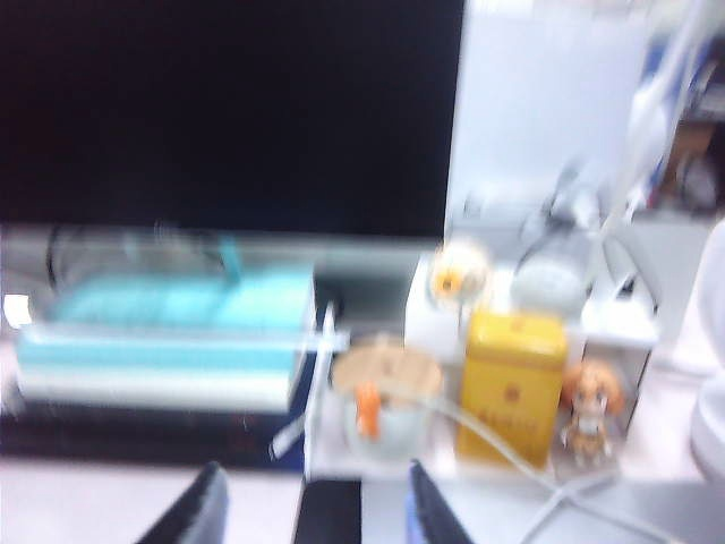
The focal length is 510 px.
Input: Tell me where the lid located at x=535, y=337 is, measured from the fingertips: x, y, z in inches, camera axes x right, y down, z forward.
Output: (6.1, 0.8, 14.1)
